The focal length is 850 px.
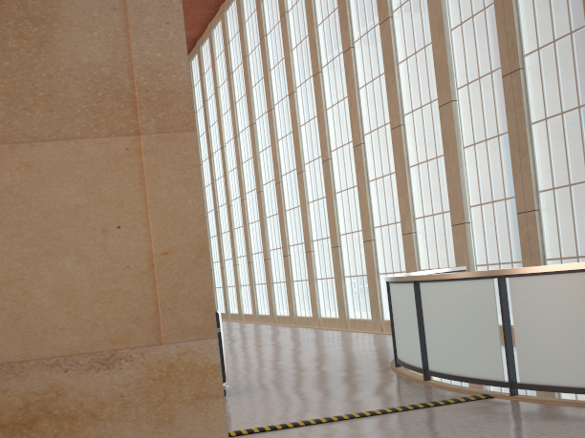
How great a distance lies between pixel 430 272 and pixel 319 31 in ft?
56.6

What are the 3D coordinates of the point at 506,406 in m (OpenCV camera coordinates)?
(2.75, 2.44, 11.08)

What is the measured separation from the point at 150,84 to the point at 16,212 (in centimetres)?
181

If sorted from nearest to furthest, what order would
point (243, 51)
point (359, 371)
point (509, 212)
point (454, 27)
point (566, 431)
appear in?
point (566, 431) < point (359, 371) < point (509, 212) < point (454, 27) < point (243, 51)

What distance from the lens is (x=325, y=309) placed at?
36.3 m

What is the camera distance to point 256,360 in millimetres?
20659

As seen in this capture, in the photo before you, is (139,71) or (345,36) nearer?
(139,71)

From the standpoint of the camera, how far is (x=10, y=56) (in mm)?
7959

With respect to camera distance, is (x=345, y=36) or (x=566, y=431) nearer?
(x=566, y=431)

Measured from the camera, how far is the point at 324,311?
36.5 metres

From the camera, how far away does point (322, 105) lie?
34.4 m

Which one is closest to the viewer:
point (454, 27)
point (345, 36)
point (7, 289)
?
point (7, 289)

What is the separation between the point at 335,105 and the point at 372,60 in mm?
3739

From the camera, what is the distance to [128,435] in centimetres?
792

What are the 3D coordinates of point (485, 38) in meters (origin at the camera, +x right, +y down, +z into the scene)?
(5.04, -4.73, 23.31)

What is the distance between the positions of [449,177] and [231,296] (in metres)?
28.5

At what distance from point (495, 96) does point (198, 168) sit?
16.1 meters

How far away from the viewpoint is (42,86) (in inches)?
316

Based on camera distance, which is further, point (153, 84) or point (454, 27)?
point (454, 27)

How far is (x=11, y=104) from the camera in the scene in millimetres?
7917

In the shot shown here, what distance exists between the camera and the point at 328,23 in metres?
33.5

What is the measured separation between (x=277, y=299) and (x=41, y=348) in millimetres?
35179

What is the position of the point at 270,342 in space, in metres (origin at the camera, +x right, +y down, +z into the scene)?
(-0.67, 3.82, 26.07)
